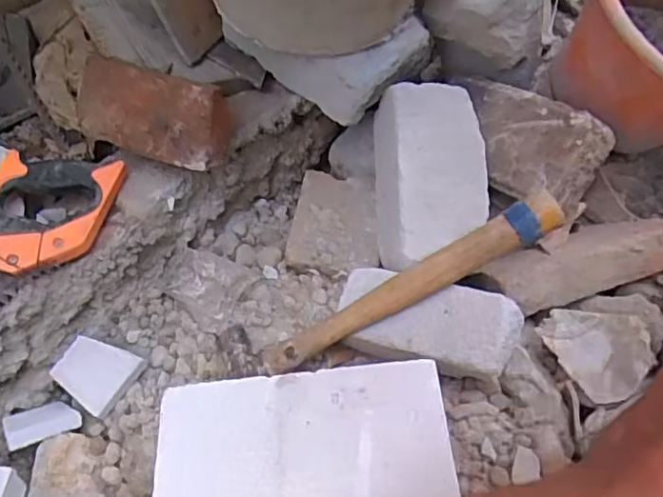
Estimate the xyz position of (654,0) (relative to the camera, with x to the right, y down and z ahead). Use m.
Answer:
(0.379, -0.291, 0.753)

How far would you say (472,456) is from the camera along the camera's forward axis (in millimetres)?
544

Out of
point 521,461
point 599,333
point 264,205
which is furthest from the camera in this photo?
point 264,205

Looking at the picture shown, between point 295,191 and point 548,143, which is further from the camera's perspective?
point 295,191

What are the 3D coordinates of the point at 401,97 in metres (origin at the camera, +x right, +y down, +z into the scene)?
(0.071, -0.153, 0.636)

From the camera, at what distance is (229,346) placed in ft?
1.956

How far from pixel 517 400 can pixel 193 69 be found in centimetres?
45.4

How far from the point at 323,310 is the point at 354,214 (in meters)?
0.117

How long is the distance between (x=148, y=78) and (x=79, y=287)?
21.1cm

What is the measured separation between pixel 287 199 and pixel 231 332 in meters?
0.220

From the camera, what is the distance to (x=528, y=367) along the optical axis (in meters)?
0.580

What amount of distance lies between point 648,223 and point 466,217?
0.678ft

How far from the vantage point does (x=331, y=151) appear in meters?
0.767

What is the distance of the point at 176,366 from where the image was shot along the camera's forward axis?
2.037 ft

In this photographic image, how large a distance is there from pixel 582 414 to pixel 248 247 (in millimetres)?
375

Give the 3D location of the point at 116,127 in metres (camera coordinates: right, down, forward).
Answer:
(-0.209, -0.118, 0.593)

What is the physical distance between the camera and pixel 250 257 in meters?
0.684

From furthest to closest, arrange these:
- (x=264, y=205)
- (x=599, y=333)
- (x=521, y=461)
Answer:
(x=264, y=205) > (x=599, y=333) > (x=521, y=461)

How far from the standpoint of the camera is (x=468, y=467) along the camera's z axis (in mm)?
539

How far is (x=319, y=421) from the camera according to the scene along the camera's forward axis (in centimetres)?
43.3

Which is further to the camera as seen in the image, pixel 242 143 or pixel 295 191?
pixel 295 191

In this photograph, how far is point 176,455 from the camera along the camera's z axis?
42.8 cm

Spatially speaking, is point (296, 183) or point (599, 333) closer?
point (599, 333)
